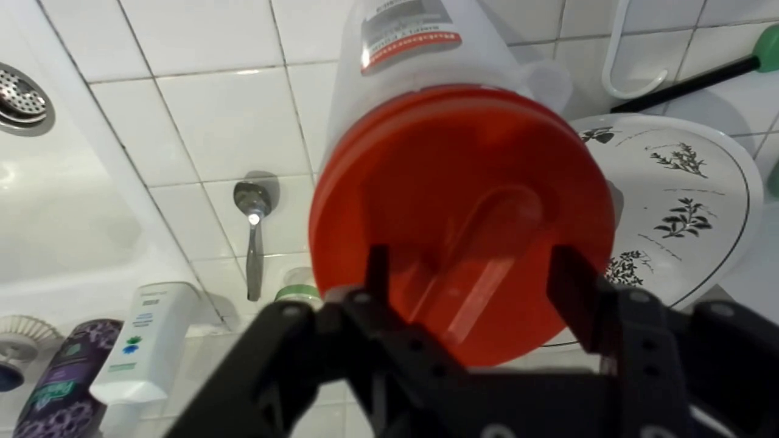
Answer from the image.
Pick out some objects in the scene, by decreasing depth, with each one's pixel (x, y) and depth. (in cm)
white sink: [80, 231], 63.9 cm
metal sink drain: [25, 110], 61.7 cm
purple bottle: [61, 404], 50.3 cm
white plastic bottle: [142, 366], 46.1 cm
metal spoon: [250, 197], 44.4 cm
white plate: [688, 198], 43.6 cm
white plastic hook: [615, 38], 35.6 cm

